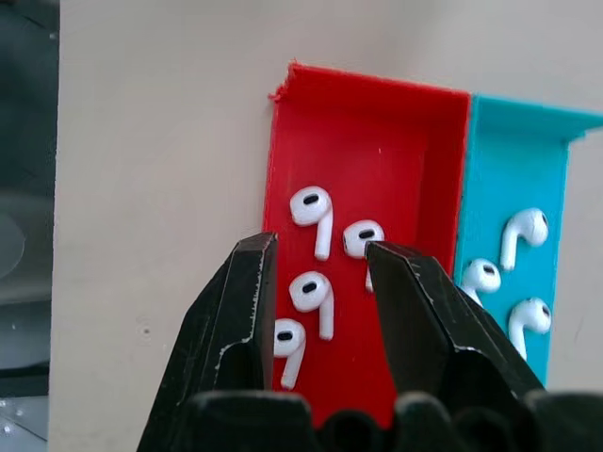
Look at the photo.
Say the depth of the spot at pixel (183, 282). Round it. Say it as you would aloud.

fifteen centimetres

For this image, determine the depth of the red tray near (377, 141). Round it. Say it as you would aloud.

sixteen centimetres

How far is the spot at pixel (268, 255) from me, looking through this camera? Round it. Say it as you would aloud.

eight centimetres

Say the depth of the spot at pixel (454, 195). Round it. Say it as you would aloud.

fourteen centimetres

